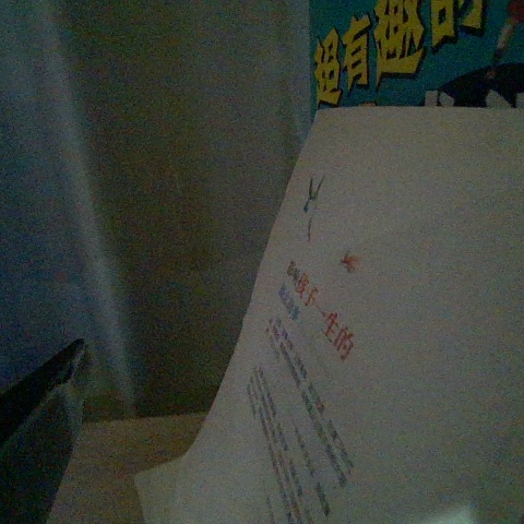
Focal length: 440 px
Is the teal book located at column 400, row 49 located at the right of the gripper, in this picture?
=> Yes.
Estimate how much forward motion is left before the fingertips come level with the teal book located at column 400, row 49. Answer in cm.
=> 5.4 centimeters.
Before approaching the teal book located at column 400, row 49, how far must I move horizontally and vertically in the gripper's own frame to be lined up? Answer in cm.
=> Right by 3.9 centimeters; up by 6.2 centimeters.
